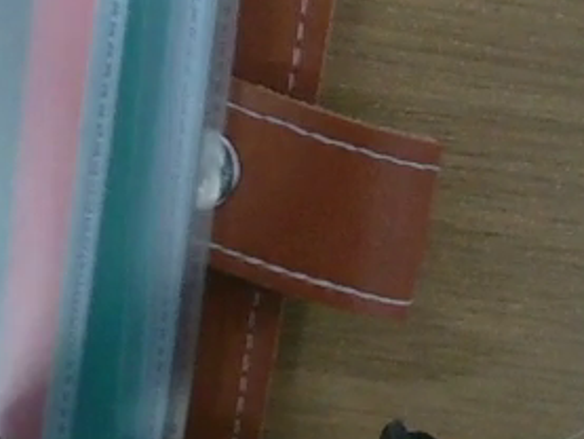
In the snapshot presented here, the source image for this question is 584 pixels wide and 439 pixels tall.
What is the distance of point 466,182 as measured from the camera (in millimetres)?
106

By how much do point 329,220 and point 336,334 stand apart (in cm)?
2.0

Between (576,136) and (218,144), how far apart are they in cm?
4.5

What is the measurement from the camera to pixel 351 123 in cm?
9.3

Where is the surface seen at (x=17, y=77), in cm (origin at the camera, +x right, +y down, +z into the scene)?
(-2.9, -1.5, 8.3)

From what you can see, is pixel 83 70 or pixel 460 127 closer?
pixel 83 70

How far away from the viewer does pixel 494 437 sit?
11.2cm

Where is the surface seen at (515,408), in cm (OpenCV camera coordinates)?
(2.9, 2.5, 11.2)

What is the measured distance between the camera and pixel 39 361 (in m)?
0.09

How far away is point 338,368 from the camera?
0.11 meters

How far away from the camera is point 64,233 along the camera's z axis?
8.7 centimetres

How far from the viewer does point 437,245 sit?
10.7 cm

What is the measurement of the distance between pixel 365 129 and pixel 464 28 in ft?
0.07

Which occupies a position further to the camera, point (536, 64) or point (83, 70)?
point (536, 64)

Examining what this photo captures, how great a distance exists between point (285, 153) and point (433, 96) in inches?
0.87

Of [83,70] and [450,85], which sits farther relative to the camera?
[450,85]

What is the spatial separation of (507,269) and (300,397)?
0.03 m

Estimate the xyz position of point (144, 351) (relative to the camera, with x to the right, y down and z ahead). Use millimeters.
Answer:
(-17, 15, 95)

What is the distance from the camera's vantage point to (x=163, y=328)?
9.5cm

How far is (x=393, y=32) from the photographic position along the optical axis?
0.10m
